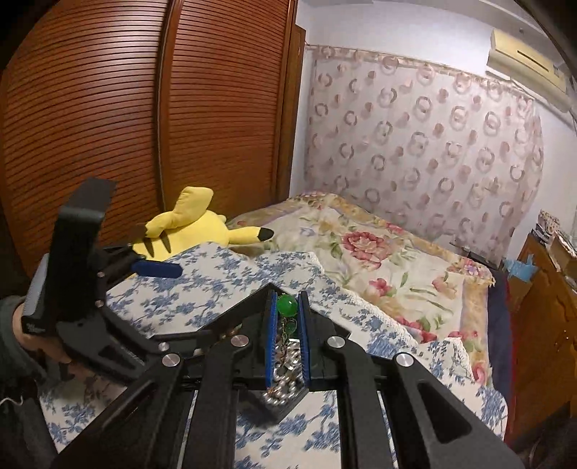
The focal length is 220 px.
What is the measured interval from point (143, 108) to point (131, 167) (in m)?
0.232

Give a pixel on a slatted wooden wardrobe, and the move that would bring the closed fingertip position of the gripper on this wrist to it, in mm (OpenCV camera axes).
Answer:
(144, 108), offset (-535, -544, 459)

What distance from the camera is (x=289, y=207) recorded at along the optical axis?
126.3 centimetres

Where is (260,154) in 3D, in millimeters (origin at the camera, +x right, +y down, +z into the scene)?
(-148, -499, 1169)

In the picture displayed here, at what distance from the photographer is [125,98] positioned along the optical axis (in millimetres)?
505

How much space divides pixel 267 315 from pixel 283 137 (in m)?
1.352

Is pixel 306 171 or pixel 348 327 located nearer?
pixel 348 327

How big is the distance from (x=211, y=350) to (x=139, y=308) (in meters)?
0.313

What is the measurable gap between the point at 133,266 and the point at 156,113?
2.488ft

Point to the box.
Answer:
(281, 407)

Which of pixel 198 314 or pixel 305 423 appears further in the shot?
pixel 198 314

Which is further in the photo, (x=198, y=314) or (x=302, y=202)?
(x=302, y=202)

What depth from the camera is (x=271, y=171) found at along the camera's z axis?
1298mm

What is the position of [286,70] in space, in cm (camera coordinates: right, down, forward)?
(-0.3, -97.8, 98.2)

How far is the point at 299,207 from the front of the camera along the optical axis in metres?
1.270

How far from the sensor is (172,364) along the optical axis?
6.2 centimetres

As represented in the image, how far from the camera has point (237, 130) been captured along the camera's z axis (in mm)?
965

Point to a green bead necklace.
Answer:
(286, 304)

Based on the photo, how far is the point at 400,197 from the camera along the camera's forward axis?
5.856 ft

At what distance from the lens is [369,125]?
5.538 ft
